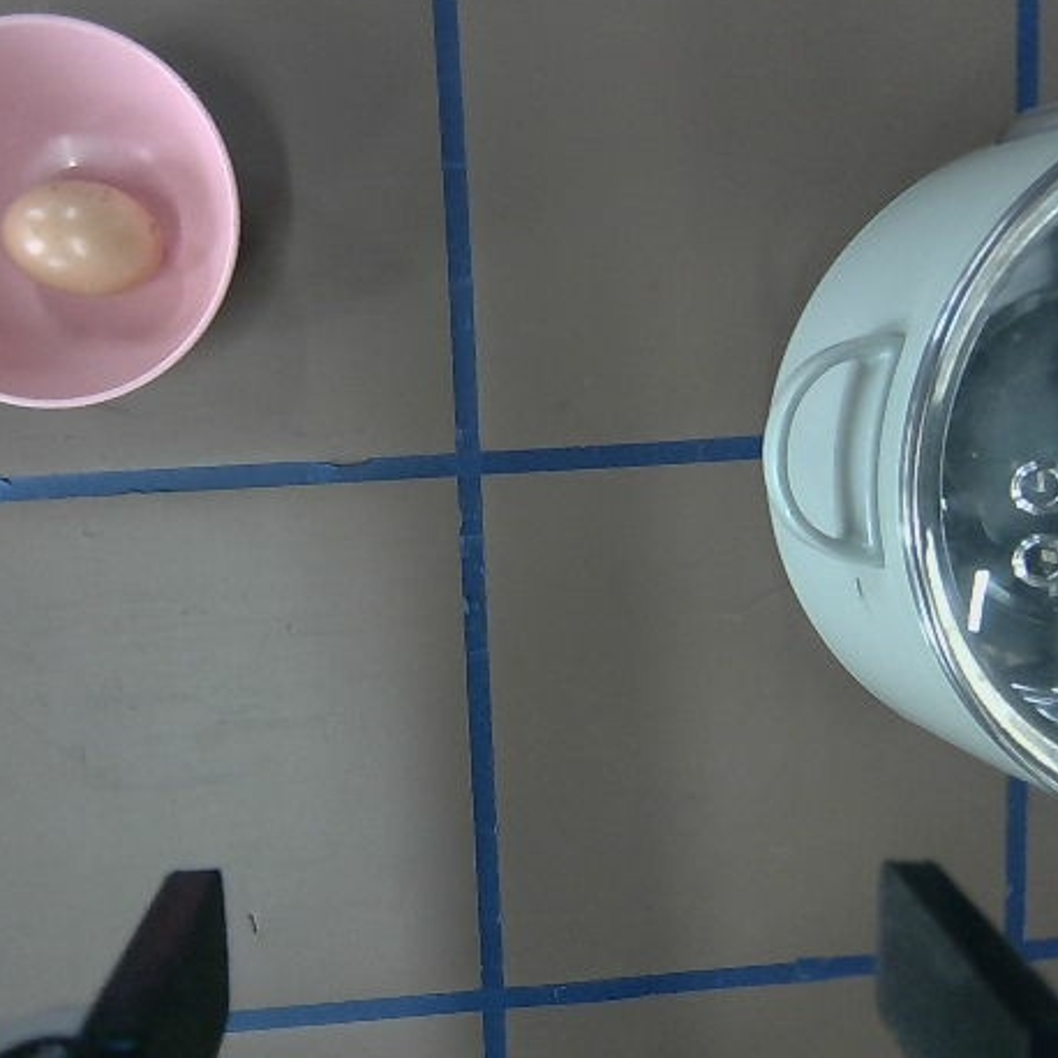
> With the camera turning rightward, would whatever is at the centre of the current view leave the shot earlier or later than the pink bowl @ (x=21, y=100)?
later
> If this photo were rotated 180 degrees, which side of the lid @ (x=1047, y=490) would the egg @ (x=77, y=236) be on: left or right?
right
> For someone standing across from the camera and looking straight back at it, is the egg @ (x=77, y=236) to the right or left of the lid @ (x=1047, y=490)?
right
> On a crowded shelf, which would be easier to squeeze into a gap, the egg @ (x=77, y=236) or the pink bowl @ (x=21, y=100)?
the egg
